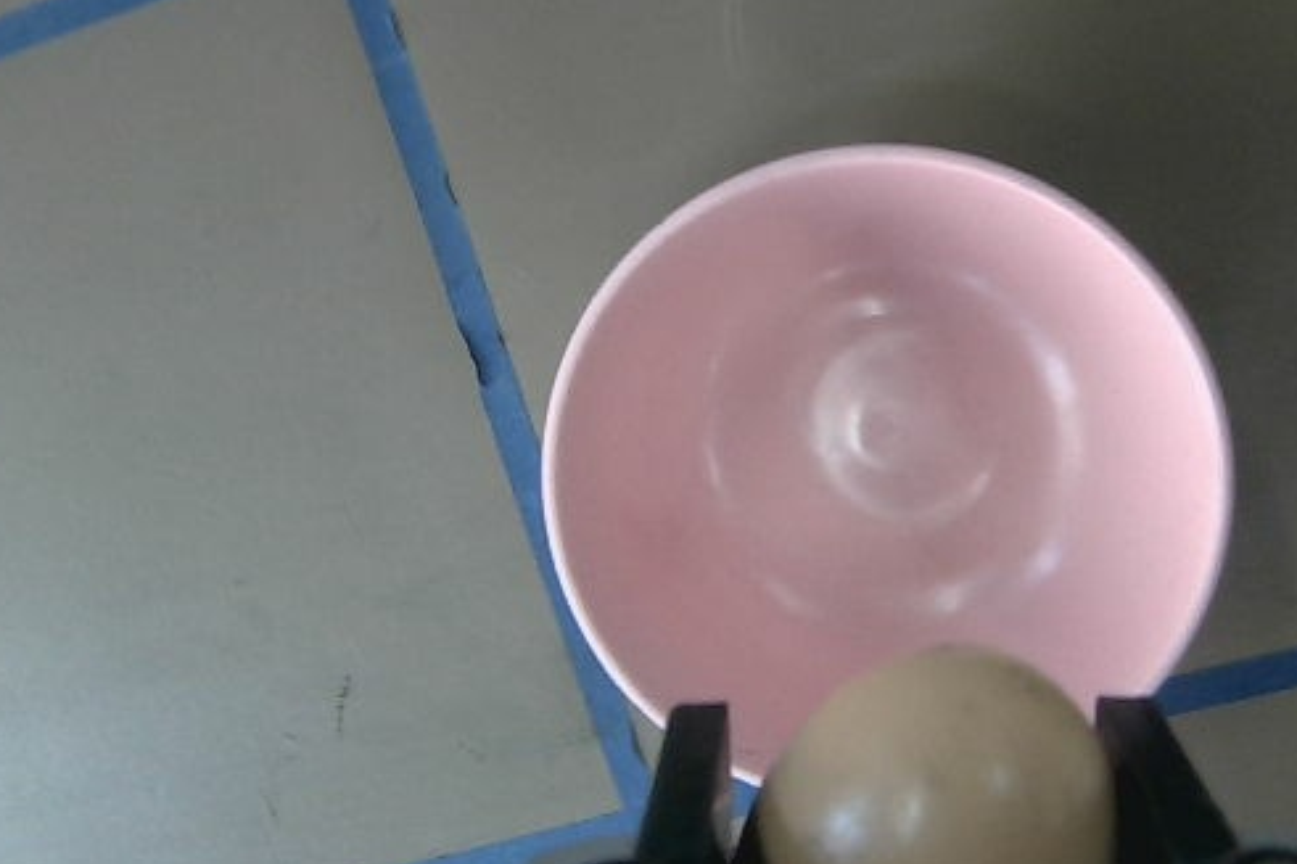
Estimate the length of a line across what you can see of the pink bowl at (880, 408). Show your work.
Physical size ≈ 13.2 cm
Opposite edges: (548, 514), (1210, 377)
Size in pixels = √((1210 - 548)² + (514 - 377)²) = 676 px
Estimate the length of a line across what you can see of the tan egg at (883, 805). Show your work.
Physical size ≈ 4.1 cm
Opposite edges: (756, 805), (1113, 805)
Size in pixels = 1113 - 756 = 357 px
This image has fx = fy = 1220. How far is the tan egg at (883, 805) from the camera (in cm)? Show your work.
Distance = focal length × physical size / size in pixels = 1220 × 4.1 / 357 = 14.0 cm
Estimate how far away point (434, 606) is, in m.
0.31
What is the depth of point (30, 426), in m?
0.31
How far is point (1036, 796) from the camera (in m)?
0.14
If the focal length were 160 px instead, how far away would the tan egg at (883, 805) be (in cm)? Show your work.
Distance = focal length × physical size / size in pixels = 160 × 4.1 / 357 = 1.8 cm
